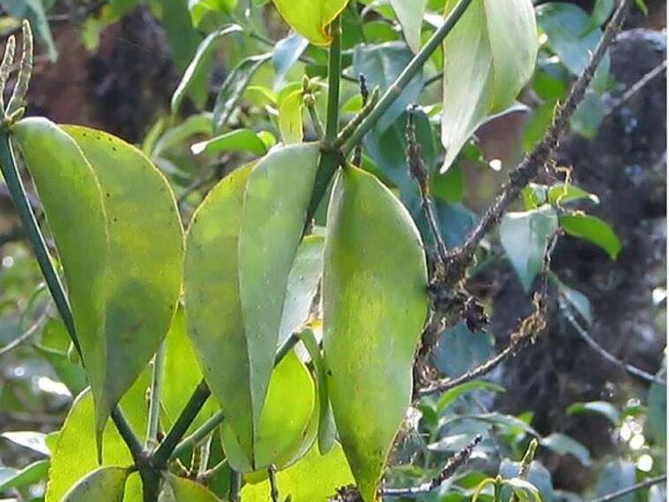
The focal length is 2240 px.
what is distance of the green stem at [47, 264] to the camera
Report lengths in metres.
~0.588 metres
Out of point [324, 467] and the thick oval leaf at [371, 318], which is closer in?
The thick oval leaf at [371, 318]
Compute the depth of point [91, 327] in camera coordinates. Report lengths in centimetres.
~57.5 centimetres
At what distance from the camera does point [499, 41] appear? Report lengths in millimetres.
~585 millimetres
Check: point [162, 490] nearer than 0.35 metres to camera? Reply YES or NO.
NO
